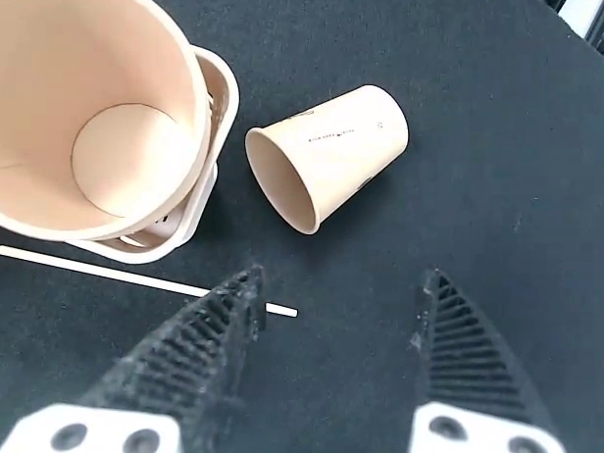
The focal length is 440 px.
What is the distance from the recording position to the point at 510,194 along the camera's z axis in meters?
0.359

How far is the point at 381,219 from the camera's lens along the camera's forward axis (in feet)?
1.089

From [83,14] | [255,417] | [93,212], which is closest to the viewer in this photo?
[83,14]

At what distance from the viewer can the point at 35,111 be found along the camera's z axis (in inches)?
6.48

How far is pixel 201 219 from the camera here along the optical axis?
301mm

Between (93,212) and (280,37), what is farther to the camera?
(280,37)

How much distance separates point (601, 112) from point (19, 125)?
0.426m

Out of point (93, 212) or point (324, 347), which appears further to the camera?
point (324, 347)

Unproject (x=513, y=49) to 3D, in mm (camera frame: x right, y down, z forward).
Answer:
(172, -144, 366)

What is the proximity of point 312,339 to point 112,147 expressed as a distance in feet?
0.616

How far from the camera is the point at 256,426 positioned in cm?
30.6

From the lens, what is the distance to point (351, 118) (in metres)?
0.274

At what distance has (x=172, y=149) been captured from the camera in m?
0.203

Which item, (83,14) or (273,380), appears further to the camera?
(273,380)

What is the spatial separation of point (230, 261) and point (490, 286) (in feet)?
0.663

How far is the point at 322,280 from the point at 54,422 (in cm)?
25.0

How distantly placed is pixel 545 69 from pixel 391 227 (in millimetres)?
192

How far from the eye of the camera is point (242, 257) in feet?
1.004

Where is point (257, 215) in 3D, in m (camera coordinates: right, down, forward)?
(-0.031, -0.008, 0.310)

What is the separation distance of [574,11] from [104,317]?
1.321 metres

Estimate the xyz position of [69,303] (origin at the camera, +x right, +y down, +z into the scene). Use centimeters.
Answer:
(-14.7, 4.9, 28.0)

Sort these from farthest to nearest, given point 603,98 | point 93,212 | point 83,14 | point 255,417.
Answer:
1. point 603,98
2. point 255,417
3. point 93,212
4. point 83,14

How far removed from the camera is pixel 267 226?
311 millimetres
